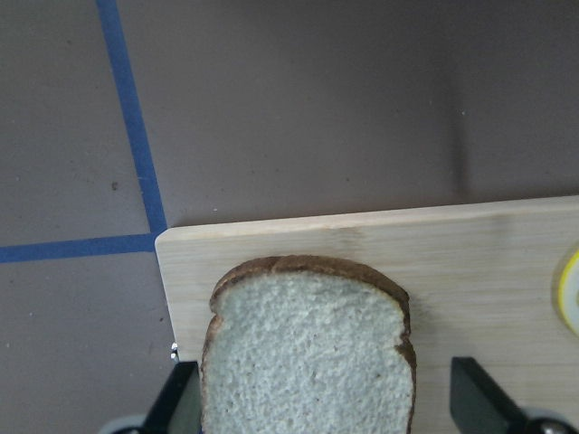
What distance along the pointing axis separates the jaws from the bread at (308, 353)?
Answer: That'd be 3.0 cm.
